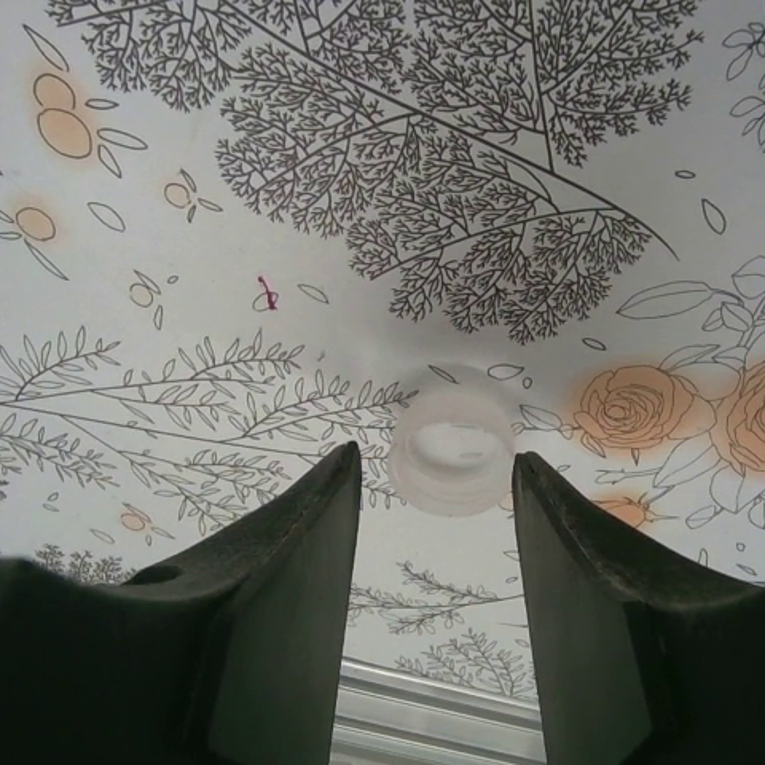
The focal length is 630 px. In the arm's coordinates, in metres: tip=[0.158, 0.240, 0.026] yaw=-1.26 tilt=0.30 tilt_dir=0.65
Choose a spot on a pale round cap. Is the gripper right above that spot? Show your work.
Pale round cap: pixel (451, 445)
Where the gripper would land: (443, 417)
Gap right in the image ~ 0.002 m
Gap up in the image ~ -0.009 m
Image right, in the arm's axes = (cos(yaw), sin(yaw)) = (cos(-1.26), sin(-1.26)) = (0.306, -0.952)
Image up, in the arm's axes = (-sin(yaw), cos(yaw)) = (0.952, 0.306)
Move = gap right * image right + gap up * image up = 0.002 * (0.306, -0.952) + (-0.009) * (0.952, 0.306) = (-0.008, -0.005) m
New position = tip + move = (0.158, 0.240) + (-0.008, -0.005) = (0.150, 0.235) m
Length of the move = sqrt((-0.008)**2 + (-0.005)**2) = 0.009 m
Lined up (within 0.02 m)? 0.009 < 0.02, so yes
